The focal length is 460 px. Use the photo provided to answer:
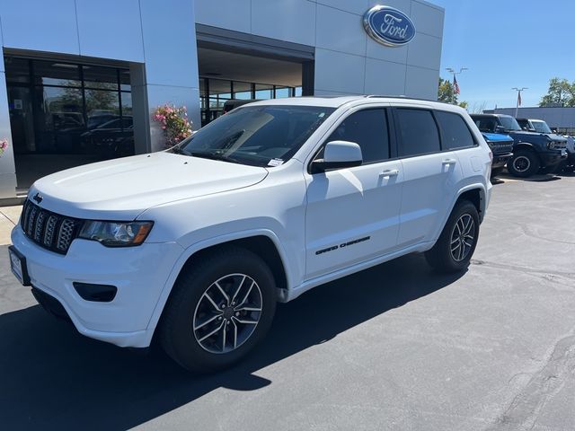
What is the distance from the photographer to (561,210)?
9609mm

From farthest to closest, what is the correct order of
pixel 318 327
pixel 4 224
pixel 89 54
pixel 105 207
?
1. pixel 89 54
2. pixel 4 224
3. pixel 318 327
4. pixel 105 207

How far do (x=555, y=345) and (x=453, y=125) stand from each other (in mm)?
2554

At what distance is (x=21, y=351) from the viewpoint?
3.41m

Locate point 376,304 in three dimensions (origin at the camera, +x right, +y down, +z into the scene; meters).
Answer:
(0.85, 0.85, 4.38)

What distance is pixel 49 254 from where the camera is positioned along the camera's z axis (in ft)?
9.23

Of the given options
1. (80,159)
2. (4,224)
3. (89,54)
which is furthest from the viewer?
(80,159)

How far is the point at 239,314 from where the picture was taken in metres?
3.20

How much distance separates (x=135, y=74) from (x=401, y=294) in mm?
9192

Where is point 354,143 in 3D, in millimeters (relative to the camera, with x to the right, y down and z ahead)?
(535, -578, 3676)

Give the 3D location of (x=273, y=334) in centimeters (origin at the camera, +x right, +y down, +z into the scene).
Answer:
(-11, 98, 378)

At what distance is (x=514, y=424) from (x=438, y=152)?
2.81 meters

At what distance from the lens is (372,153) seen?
4051 mm

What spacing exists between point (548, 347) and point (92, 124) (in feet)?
54.8

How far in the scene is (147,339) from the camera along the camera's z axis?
273 centimetres

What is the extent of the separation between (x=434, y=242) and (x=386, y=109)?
151cm

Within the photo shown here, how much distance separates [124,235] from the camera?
262 centimetres

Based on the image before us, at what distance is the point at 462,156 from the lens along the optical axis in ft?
16.4

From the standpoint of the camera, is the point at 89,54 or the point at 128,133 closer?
the point at 89,54

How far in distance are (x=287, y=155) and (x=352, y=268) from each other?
3.81ft

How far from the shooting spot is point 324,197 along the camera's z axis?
3482 millimetres

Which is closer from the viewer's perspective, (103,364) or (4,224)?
(103,364)

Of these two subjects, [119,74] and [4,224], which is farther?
[119,74]
